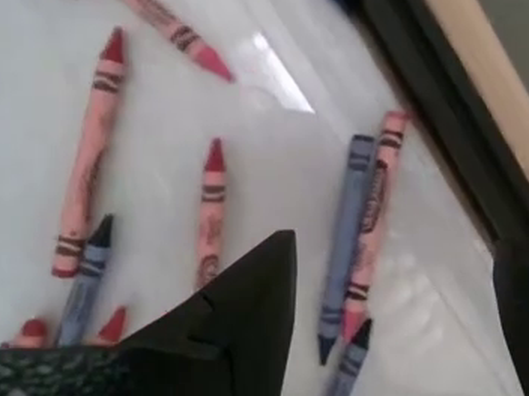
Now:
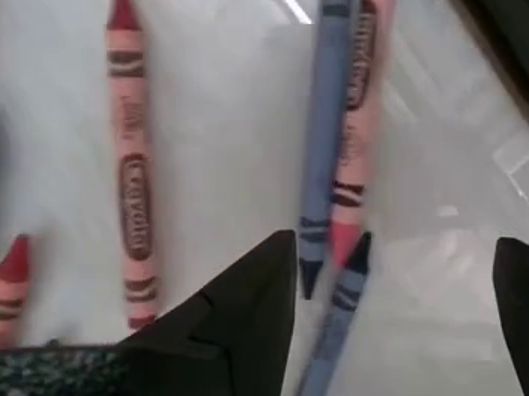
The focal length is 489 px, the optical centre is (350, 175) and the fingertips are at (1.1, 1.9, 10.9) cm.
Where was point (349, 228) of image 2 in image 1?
[357, 315]
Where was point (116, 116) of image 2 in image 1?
[203, 228]
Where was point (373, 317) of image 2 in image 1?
[369, 383]
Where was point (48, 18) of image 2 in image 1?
[165, 159]
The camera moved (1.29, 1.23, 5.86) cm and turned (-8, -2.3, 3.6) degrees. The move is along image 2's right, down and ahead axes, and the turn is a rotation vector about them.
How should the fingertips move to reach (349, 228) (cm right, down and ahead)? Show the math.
Same point in image 1: (357, 315)
Lens distortion: small
Corrected for the turn = (357, 315) rotated by (8, 2.3, -3.6) degrees = (383, 242)
Shift in x = 383 - 349 = 34 px
Pixels from centre = 383 - 350 = 33 px
Depth = (focal length × move right - pixels from centre × move ahead) / shift = (489 × 1.29 - 33 × 5.86) / 34 = (630.81 - 193.38) / 34 = 437.43 / 34 = 12.9 cm
Right of the camera = (x - centre x) × depth / focal length = (349 - 350) × 12.9 / 489 = 0.0 cm
Down from the camera = (y - centre y) × depth / focal length = (228 - 175) × 12.9 / 489 = 1.4 cm
From the fingertips = (right, down, depth) - fingertips = (0.0, 1.4, 12.9) - (1.1, 1.9, 10.9) = (-1.1, -0.5, 2.0) cm
Between the fingers? no
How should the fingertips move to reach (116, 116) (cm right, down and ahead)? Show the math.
Same point in image 1: (203, 228)
Lens distortion: small
Corrected for the turn = (203, 228) rotated by (8, 2.3, -3.6) degrees = (226, 168)
Shift in x = 226 - 116 = 110 px
Pixels from centre = 226 - 350 = -124 px
Depth = (focal length × move right - pixels from centre × move ahead) / shift = (489 × 1.29 - (-124) × 5.86) / 110 = (630.81 - (-726.64)) / 110 = 1357.45 / 110 = 12.3 cm
Right of the camera = (x - centre x) × depth / focal length = (116 - 350) × 12.3 / 489 = -5.9 cm
Down from the camera = (y - centre y) × depth / focal length = (116 - 175) × 12.3 / 489 = -1.5 cm
From the fingertips = (right, down, depth) - fingertips = (-5.9, -1.5, 12.3) - (1.1, 1.9, 10.9) = (-7.0, -3.4, 1.4) cm
Between the fingers? no
